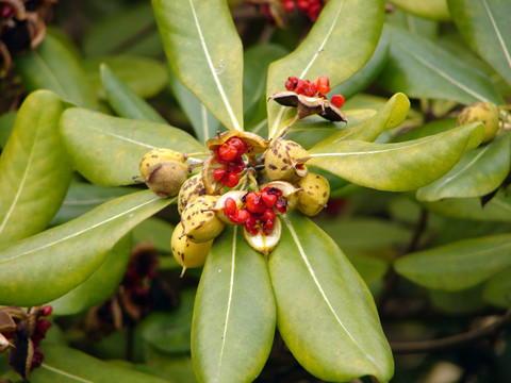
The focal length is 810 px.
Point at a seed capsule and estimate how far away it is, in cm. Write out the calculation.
Pixel: (188, 249)
Endpoints: (172, 233), (202, 264)
Apparent span = sqrt((202 - 172)**2 + (264 - 233)**2) = 43 px
Real span ~ 1.2 cm
Depth = focal length * real span / apparent span = 810 * 1.2 / 43 = 22.6 cm
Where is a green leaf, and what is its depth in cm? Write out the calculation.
Pixel: (397, 159)
Endpoints: (310, 165), (480, 139)
Apparent span = sqrt((480 - 310)**2 + (165 - 139)**2) = 172 px
Real span ~ 4.3 cm
Depth = focal length * real span / apparent span = 810 * 4.3 / 172 = 20.2 cm
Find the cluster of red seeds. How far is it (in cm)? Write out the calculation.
Pixel: (257, 210)
Endpoints: (228, 217), (286, 202)
Apparent span = sqrt((286 - 228)**2 + (217 - 202)**2) = 60 px
Real span ~ 1.6 cm
Depth = focal length * real span / apparent span = 810 * 1.6 / 60 = 21.6 cm
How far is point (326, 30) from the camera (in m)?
0.251
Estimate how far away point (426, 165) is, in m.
0.199
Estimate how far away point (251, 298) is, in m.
0.213
